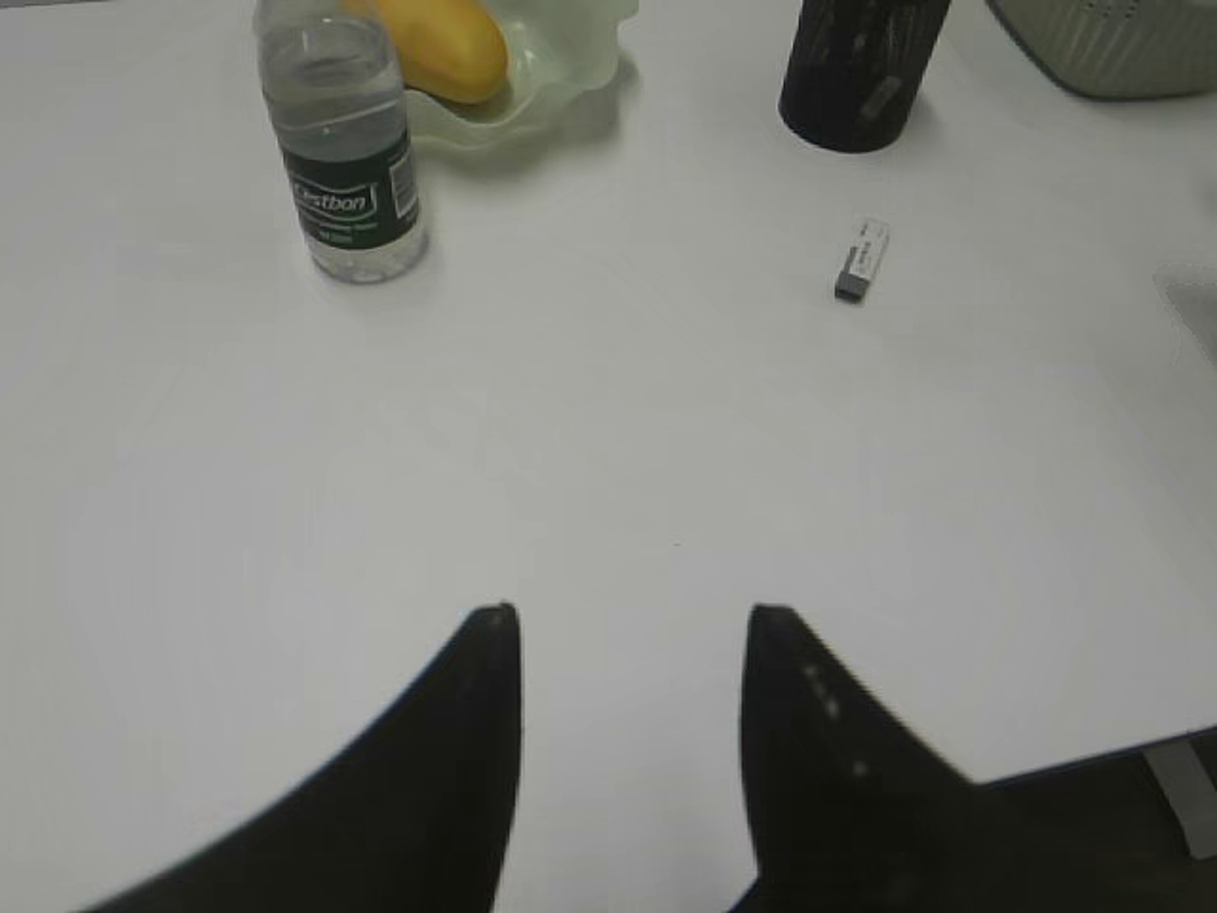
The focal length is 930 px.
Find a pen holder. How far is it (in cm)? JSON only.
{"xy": [860, 56], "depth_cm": 53.6}
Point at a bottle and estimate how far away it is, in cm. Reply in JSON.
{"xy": [328, 58], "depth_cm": 38.8}
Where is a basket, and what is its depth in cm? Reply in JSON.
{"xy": [1105, 48], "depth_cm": 61.2}
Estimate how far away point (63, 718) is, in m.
0.342
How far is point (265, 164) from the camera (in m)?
0.535
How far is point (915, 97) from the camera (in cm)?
58.1
